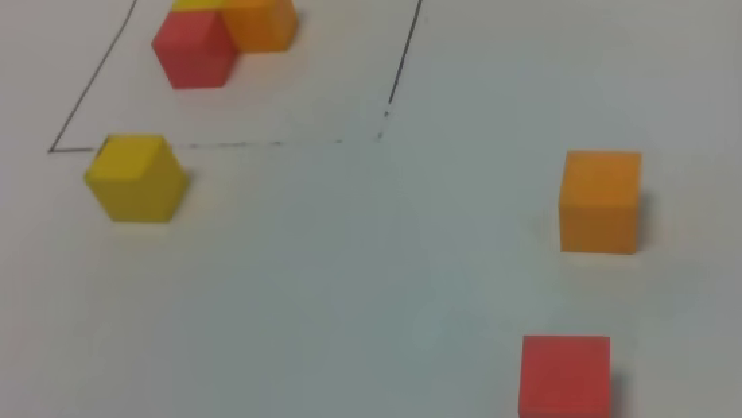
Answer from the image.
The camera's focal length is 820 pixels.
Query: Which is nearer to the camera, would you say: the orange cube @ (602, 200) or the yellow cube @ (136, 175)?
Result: the orange cube
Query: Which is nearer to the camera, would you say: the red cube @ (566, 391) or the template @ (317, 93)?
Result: the red cube
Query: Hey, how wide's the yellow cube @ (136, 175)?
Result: 6.2 cm
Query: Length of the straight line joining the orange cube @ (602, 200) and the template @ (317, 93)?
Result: 25.4 cm
